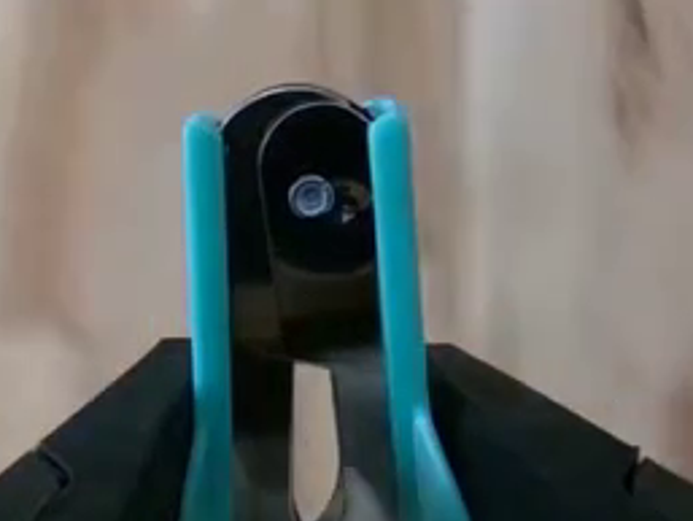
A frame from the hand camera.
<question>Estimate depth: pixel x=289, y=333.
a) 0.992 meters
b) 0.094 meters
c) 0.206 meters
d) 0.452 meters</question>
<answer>b) 0.094 meters</answer>
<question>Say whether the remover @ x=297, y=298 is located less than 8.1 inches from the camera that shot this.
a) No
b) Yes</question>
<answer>b) Yes</answer>
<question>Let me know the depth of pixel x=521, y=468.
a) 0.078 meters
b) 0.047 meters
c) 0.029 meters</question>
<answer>a) 0.078 meters</answer>
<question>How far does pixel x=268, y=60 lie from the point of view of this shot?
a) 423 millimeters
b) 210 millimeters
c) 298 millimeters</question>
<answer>c) 298 millimeters</answer>
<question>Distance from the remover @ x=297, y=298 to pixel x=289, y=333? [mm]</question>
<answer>4 millimeters.</answer>
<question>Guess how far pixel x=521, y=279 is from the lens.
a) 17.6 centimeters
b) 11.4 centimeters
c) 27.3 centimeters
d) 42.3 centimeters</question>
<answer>c) 27.3 centimeters</answer>
